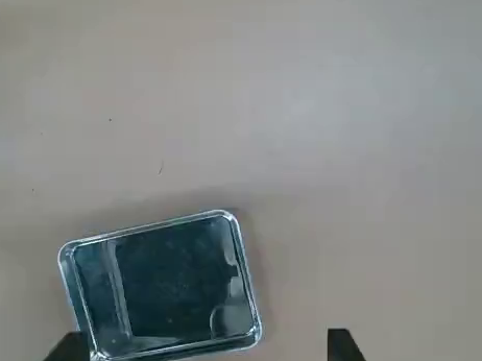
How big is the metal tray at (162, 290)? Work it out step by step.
Actual span ≈ 26.5 cm
Edges: (74, 313), (248, 274)
Span in the image = √((248 − 74)² + (313 − 274)²) = 178 px
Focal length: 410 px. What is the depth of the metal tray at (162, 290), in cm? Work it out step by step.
Distance from the camera = focal length × actual span / span in the image = 410 × 26.5 / 178 = 61.0 cm
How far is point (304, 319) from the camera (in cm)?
58.0
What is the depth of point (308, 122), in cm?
54.9
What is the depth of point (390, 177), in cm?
54.9
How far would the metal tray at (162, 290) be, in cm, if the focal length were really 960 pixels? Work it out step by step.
Distance from the camera = focal length × actual span / span in the image = 960 × 26.5 / 178 = 142.9 cm
